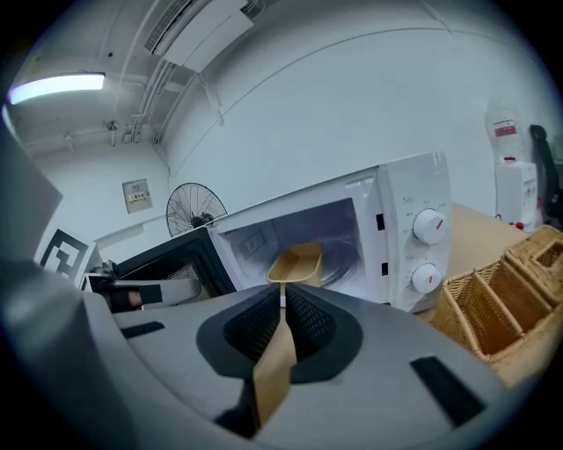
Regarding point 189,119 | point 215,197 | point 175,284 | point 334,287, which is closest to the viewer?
point 175,284

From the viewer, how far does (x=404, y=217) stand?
126mm

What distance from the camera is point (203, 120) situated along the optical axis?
1420 mm

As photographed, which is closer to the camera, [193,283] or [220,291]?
[193,283]

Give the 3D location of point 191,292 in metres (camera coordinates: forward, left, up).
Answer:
(0.136, 0.114, -0.088)

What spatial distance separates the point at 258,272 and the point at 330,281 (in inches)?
8.65

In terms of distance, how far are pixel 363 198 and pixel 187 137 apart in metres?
2.55

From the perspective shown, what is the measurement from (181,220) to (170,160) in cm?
186.7

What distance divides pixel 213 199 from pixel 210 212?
13.0 centimetres

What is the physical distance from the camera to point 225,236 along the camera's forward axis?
31.5 centimetres

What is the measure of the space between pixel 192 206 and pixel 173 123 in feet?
7.27

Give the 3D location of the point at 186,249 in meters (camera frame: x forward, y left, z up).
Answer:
(0.243, 0.202, -0.058)

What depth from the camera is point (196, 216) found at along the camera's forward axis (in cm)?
117.5

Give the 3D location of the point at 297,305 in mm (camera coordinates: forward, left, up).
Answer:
(90, -11, -63)

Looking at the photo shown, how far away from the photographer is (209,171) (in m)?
1.50

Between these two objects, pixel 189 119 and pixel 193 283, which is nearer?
pixel 193 283

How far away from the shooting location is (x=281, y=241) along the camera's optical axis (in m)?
0.56

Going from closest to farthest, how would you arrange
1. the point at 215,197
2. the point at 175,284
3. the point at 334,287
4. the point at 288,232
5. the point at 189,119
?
the point at 175,284
the point at 334,287
the point at 288,232
the point at 215,197
the point at 189,119

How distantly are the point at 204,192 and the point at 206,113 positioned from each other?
1.29 meters

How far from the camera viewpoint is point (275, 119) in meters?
0.98

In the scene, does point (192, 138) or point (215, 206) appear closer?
point (215, 206)

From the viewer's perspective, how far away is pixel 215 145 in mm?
1377

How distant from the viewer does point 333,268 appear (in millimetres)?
321
